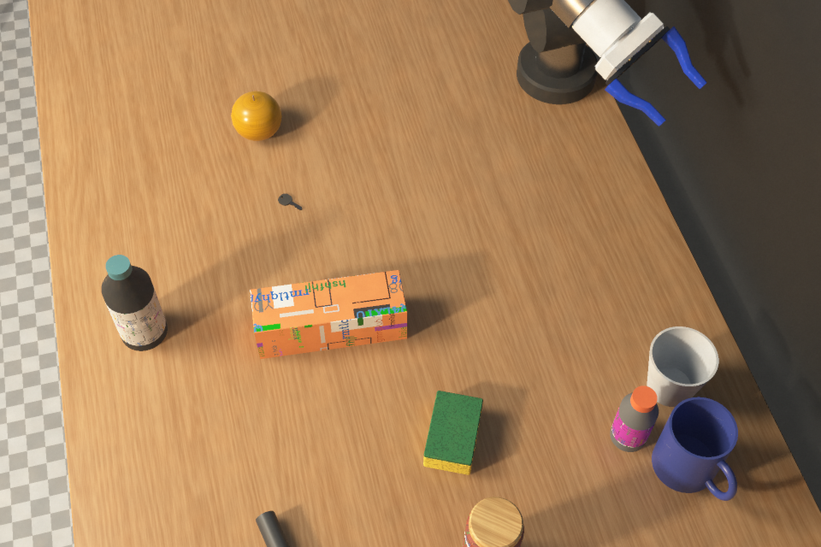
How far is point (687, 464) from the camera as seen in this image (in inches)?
49.00

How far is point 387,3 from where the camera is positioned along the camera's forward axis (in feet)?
5.890

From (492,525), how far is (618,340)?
0.393 metres

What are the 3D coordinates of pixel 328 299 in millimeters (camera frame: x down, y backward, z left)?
(34, -1378, 108)

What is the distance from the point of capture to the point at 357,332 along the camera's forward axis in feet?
4.559

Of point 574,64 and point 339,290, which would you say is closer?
point 339,290

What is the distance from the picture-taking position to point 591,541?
1272 mm

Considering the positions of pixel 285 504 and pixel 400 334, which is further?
pixel 400 334

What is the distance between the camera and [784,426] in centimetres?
144.4

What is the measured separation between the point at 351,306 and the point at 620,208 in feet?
1.489

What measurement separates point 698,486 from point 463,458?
29.3 cm

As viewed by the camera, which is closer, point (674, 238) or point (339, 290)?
point (339, 290)

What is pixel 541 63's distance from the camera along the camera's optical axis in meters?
1.647

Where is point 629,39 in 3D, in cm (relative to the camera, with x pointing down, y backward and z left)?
(-28.5, -127.2, -26.6)

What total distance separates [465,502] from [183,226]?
1.909ft

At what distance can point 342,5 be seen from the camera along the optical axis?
1.792 meters

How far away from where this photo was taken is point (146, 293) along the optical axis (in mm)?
1329
